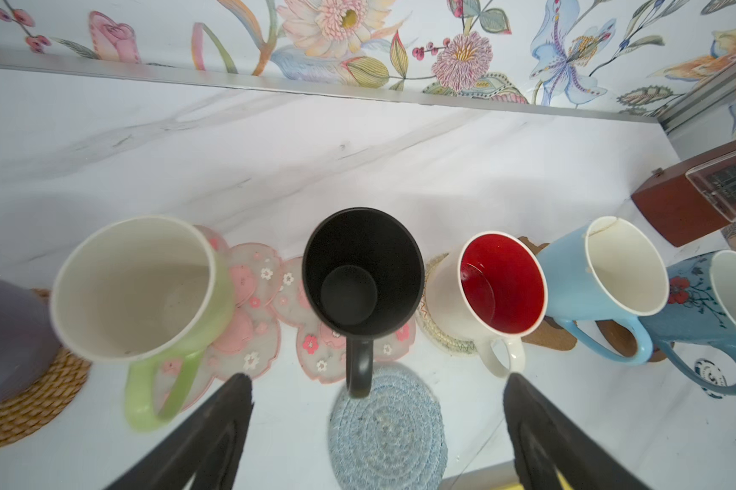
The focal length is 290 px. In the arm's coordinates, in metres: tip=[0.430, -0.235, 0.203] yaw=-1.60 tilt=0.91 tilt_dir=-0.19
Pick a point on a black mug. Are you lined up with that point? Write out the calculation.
Black mug: pixel (362, 272)
Going straight down, the gripper lands at: (332, 377)
Error right in the image: about 0.025 m
Error up in the image: about 0.094 m
Image right, in the arm's axes = (cos(yaw), sin(yaw)) = (cos(-1.60), sin(-1.60)) = (-0.029, -1.000)
Image up, in the arm's axes = (-sin(yaw), cos(yaw)) = (1.000, -0.029)
Move = error right * image right + error up * image up = 0.025 * (-0.029, -1.000) + 0.094 * (1.000, -0.029) = (0.093, -0.028) m
Goal = tip + move = (0.430, -0.235) + (0.093, -0.028) = (0.523, -0.263) m
Length of the move = sqrt(0.093^2 + (-0.028)^2) = 0.097 m
Lined up (within 0.02 m)? 0.097 >= 0.02, so no
